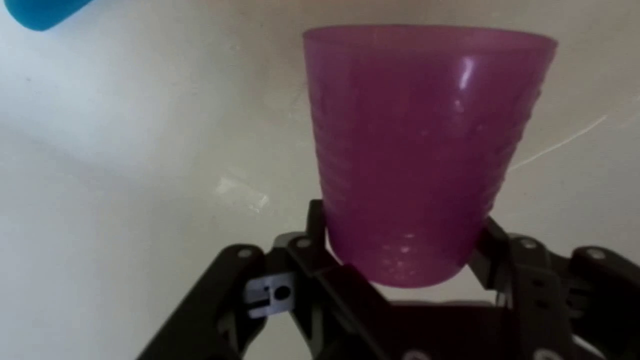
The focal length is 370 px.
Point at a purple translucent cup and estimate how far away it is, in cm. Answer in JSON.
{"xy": [425, 90], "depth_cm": 8.6}
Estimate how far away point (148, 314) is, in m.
0.209
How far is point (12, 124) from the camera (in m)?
0.202
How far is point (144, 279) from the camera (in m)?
0.215
